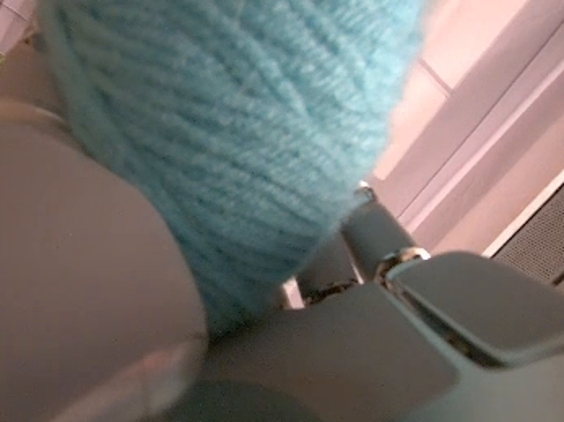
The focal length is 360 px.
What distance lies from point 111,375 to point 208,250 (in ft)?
0.09

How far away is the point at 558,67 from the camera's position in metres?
0.55

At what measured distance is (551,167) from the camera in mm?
602

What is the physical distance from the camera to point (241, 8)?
6.5 centimetres

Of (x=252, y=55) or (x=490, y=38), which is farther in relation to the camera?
(x=490, y=38)

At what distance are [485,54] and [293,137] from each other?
21.00 inches

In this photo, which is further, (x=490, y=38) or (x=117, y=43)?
(x=490, y=38)

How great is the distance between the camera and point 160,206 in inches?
2.59

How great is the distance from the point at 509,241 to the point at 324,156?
64.5 cm

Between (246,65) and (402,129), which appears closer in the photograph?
(246,65)

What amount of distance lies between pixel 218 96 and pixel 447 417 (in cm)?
5.6

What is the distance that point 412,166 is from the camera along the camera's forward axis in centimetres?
55.1

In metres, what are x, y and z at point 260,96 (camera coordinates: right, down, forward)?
(-0.004, -0.020, 0.068)

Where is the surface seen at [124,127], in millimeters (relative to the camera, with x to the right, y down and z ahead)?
(-30, -15, 65)

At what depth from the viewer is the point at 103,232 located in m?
0.06

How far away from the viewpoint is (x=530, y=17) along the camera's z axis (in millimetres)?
513

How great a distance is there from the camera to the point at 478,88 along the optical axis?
0.53 metres

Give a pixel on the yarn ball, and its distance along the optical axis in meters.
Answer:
[231, 78], 0.066 meters
